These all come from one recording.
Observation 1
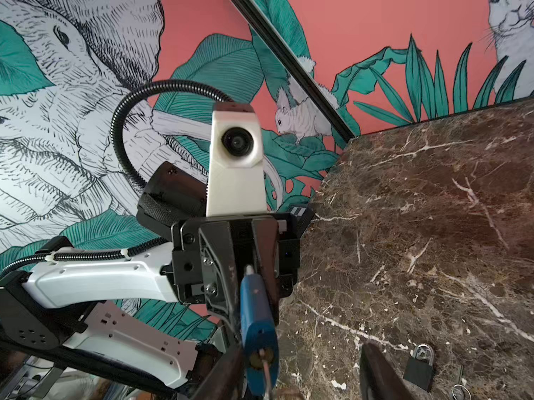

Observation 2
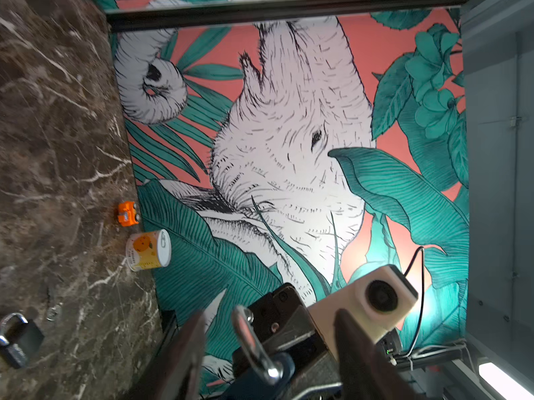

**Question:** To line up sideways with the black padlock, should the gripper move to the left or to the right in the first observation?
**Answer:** right

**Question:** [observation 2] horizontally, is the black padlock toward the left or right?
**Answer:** left

